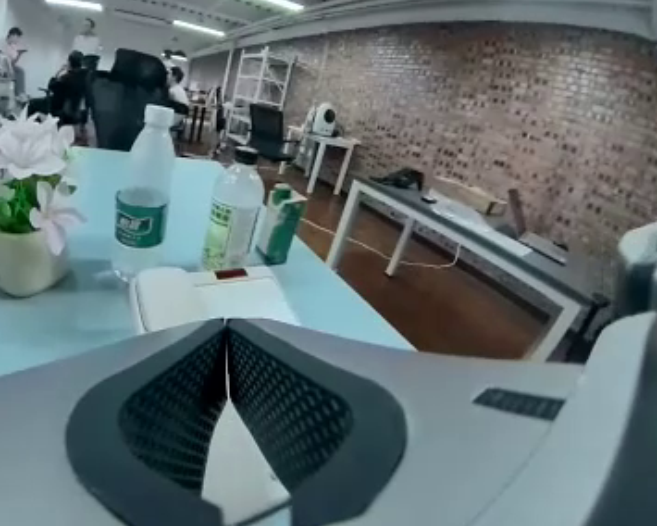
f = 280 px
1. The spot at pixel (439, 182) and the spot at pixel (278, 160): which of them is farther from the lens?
the spot at pixel (278, 160)
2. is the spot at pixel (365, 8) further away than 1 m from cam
yes
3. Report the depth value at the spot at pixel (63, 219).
about 0.19 m
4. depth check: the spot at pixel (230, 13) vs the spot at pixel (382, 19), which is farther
the spot at pixel (230, 13)
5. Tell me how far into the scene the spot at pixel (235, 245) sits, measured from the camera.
about 0.34 m
